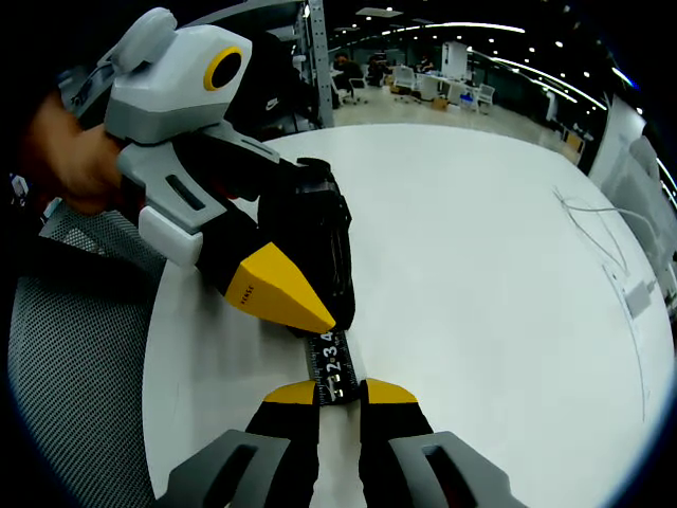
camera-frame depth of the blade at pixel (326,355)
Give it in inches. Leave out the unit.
4.9
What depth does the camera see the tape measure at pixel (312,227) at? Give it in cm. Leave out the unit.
10.7
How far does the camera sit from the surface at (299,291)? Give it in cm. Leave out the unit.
9.9
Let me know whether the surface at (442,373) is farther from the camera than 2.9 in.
yes
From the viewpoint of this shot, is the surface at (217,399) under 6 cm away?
no
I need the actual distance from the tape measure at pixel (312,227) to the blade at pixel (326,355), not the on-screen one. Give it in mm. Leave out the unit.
73
